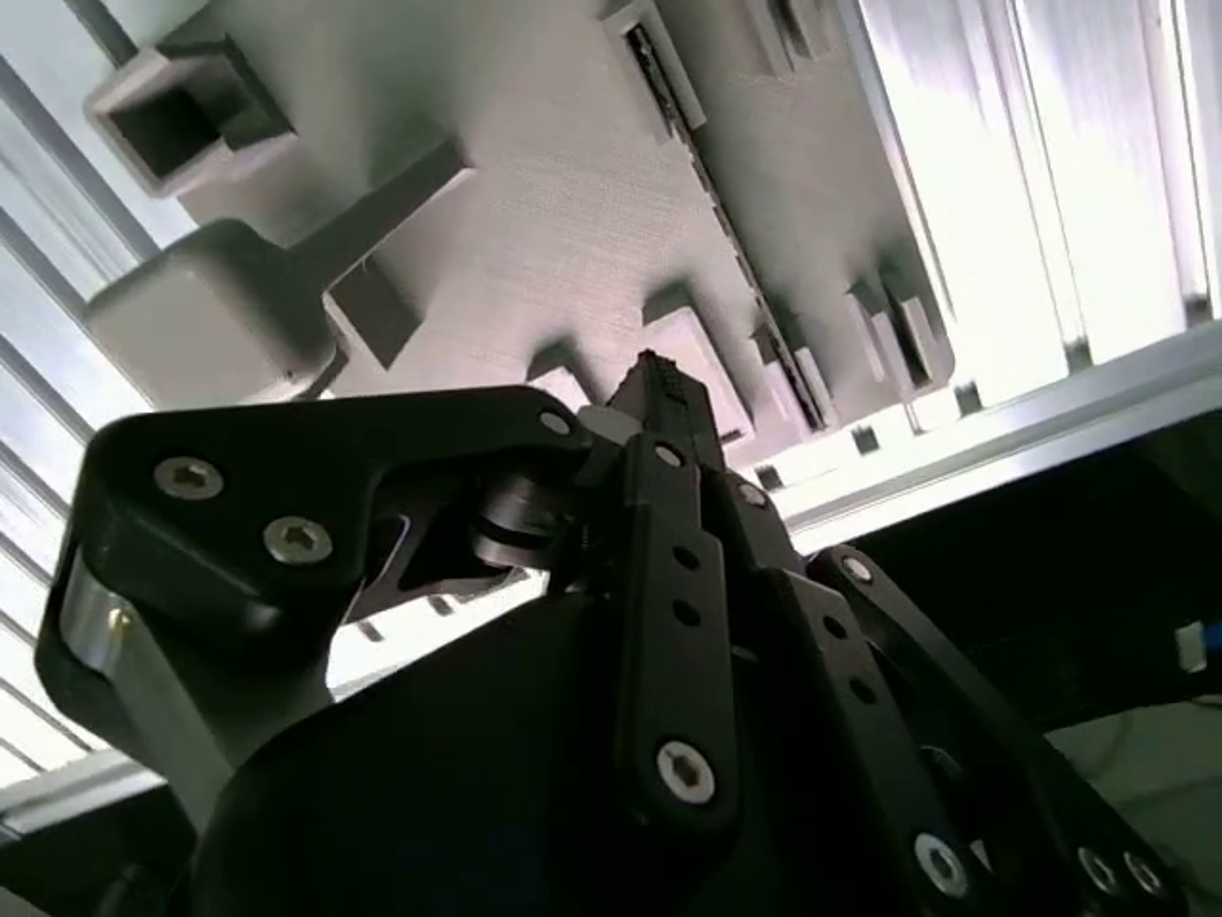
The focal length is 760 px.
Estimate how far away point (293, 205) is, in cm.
24.4
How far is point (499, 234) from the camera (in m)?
0.246
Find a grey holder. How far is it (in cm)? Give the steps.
Location: (184, 113)
Edges: (125, 161), (254, 72)
Size in the image = √((254 - 125)² + (161 - 72)²) = 157 px
Physical size ≈ 4.6 cm
Distance = focal length · physical size / size in the image = 760 · 4.6 / 157 = 22.3 cm
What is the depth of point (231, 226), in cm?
11.9
